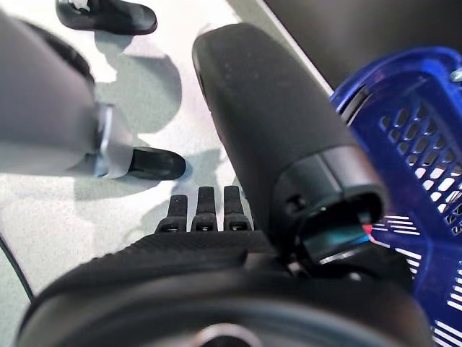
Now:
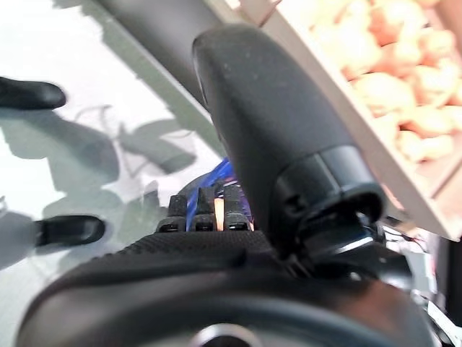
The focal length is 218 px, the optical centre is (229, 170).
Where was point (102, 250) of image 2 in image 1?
[180, 190]
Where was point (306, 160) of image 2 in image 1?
on the gripper
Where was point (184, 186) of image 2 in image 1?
hidden
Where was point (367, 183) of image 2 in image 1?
on the gripper
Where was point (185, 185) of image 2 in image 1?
hidden
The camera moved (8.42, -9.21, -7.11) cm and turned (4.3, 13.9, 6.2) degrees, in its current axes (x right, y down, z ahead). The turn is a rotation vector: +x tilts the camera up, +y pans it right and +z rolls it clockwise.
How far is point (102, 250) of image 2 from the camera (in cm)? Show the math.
In image 1: (180, 190)
Lens distortion: small
Without the rotation = (180, 190) rotated by (-4.3, -13.9, -6.2) degrees = (123, 218)
Shift in y = 218 - 250 = -32 px
Pixels from centre = 218 - 170 = 48 px
Depth = (focal length * move down - pixels from centre * move ahead) / shift = (218 * (-9.21) - 48 * (-7.11)) / (-32) = (-2007.78 - (-341.28)) / (-32) = -1666.5 / (-32) = 52.1 cm
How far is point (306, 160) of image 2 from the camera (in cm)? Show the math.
In image 1: it moves with the camera, so can't triangulate
Estimated depth ~ 5.4 cm
